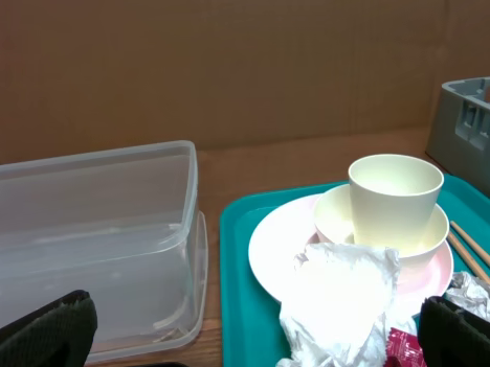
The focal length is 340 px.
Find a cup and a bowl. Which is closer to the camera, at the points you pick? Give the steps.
Cup: at (396, 181), depth ≈ 31.4 cm
Bowl: at (333, 219), depth ≈ 36.1 cm
Comparison: 31.4 < 36.1
Answer: cup
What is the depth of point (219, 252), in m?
0.369
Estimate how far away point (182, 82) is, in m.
0.554
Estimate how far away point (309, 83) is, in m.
0.568
